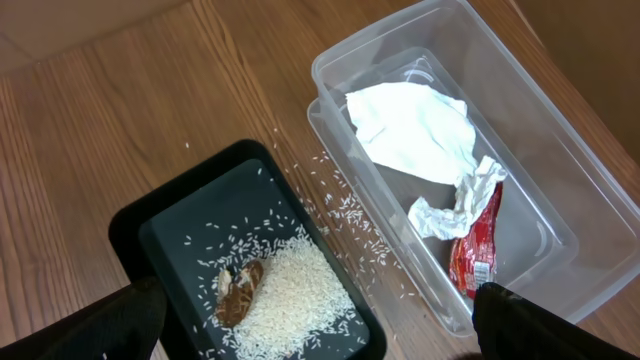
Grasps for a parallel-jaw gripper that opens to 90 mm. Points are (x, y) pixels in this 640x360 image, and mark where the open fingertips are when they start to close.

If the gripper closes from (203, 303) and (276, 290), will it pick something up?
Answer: Yes

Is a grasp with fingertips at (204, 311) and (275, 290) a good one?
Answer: Yes

